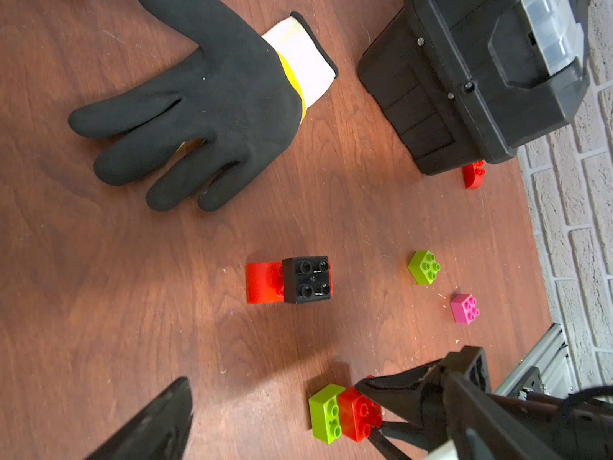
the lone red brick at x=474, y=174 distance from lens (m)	0.45
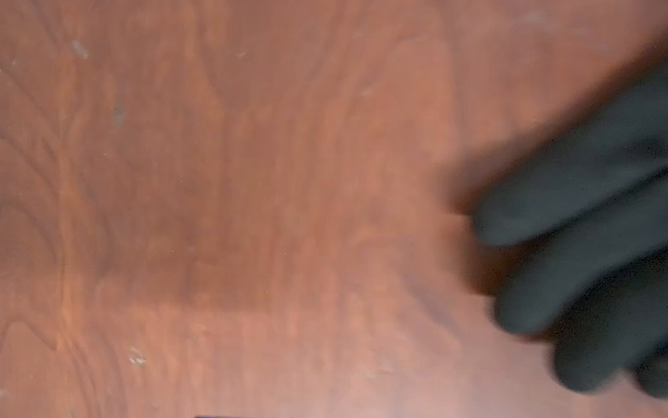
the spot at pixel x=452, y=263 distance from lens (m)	0.17
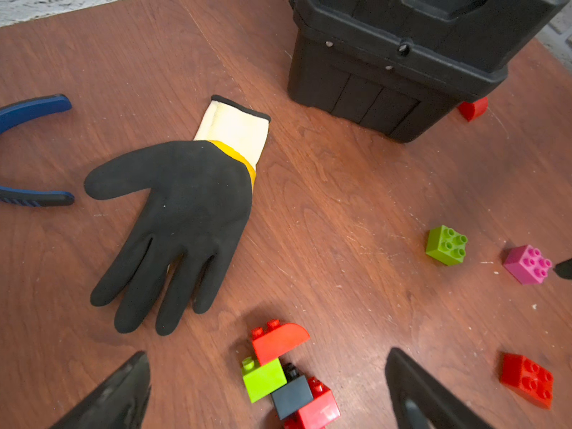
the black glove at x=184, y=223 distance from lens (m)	0.23
